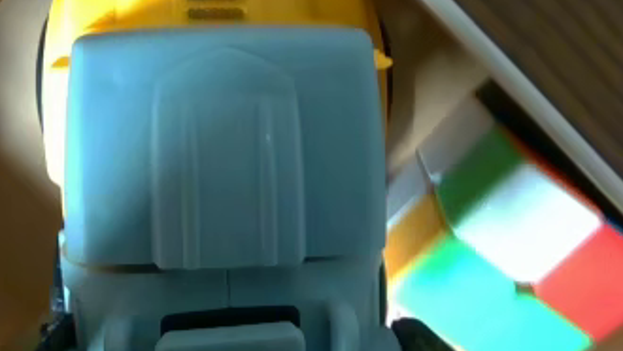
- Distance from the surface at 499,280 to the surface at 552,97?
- It comes to 60 mm.
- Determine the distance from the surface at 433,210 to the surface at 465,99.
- Looks like 41 mm.
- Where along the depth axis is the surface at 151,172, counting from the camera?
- Looks like 76 mm.
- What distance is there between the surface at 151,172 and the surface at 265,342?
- Roughly 26 mm in a straight line.
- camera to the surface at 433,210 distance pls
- The depth is 176 mm.
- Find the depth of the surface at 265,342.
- The surface at 265,342 sits about 78 mm away.
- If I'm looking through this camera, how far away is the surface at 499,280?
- 172 mm or so.
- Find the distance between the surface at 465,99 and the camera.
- About 195 mm.
